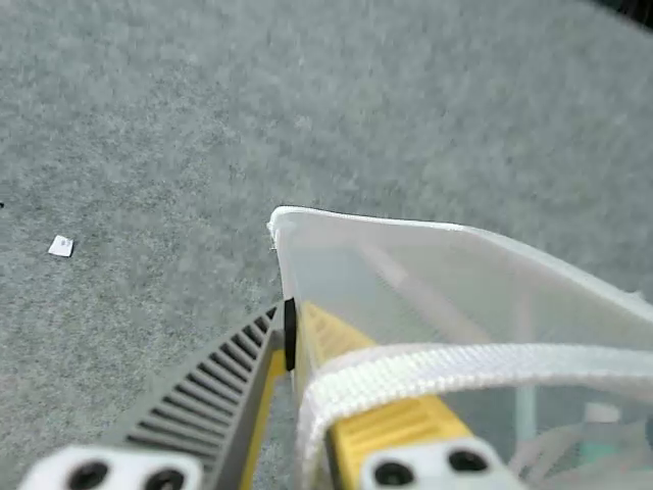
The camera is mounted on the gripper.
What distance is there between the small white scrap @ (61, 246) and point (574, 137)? 0.385 metres.
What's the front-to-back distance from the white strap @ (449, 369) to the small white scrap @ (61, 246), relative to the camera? 0.208 metres.
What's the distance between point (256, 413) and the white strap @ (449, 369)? 0.042 metres.
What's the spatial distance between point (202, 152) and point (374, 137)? 0.130 metres.
